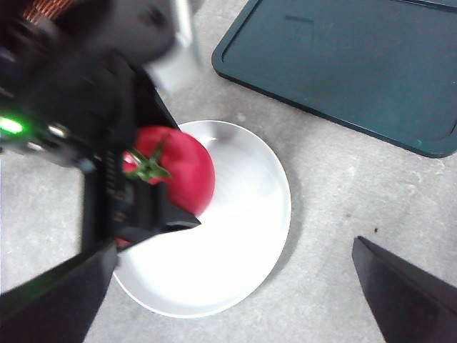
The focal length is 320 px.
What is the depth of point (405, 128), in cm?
28.6
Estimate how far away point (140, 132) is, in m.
0.200
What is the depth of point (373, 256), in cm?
10.5
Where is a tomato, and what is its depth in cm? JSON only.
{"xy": [166, 155], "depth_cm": 19.7}
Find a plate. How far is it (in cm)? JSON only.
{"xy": [194, 273], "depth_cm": 29.4}
